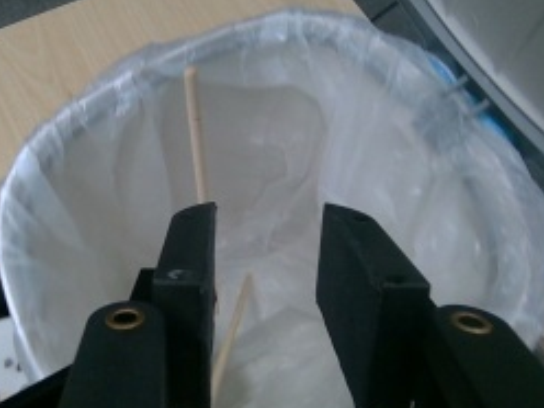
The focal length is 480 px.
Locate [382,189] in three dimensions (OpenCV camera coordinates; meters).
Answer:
(0.059, -0.008, 0.268)

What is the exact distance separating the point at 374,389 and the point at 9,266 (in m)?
0.149

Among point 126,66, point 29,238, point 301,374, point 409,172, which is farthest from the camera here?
point 301,374

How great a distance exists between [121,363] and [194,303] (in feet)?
0.053

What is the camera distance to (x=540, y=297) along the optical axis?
19.6 cm

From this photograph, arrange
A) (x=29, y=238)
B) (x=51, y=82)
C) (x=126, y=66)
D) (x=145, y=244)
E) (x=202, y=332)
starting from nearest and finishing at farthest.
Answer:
(x=202, y=332), (x=29, y=238), (x=126, y=66), (x=145, y=244), (x=51, y=82)

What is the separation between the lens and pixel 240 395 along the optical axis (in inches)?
15.16

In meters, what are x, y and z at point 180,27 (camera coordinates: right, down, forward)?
(-0.101, -0.196, 0.521)

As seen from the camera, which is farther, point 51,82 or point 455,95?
point 51,82

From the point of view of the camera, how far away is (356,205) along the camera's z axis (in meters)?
0.287

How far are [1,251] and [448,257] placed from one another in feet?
0.680

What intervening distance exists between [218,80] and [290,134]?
7.8cm

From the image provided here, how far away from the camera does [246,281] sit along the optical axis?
0.411 meters

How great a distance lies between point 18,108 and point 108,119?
0.313 meters

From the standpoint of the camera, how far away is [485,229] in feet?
0.724

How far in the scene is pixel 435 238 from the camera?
25.5cm

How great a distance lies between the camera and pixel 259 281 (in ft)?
1.365

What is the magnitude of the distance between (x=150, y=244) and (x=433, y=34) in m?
0.230

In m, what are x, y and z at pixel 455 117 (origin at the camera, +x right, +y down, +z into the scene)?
(0.079, -0.038, 0.218)

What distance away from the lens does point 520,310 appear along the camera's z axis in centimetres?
19.4

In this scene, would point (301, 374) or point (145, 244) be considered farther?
point (301, 374)

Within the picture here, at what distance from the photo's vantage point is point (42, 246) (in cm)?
19.0
